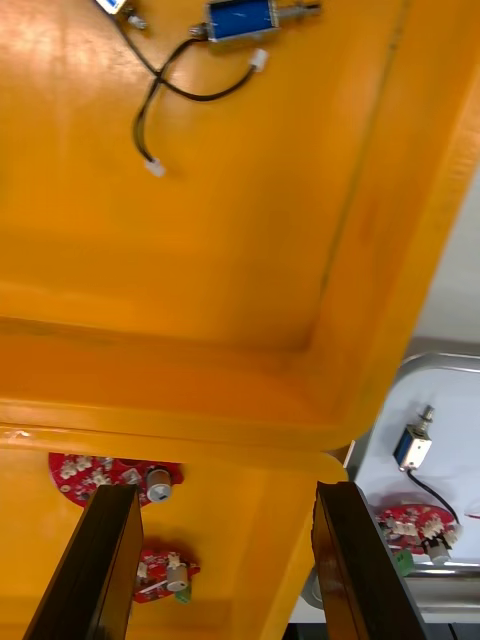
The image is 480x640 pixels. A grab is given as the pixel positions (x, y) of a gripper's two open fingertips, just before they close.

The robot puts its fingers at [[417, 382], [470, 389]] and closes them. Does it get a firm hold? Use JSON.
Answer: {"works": false, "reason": "misses"}

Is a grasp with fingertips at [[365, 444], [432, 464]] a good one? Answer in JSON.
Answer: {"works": true}

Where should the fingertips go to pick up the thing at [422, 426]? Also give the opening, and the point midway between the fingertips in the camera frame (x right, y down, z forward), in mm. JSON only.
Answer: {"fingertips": [[390, 431], [433, 439]], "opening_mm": 37, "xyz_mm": [134, 92, 287]}

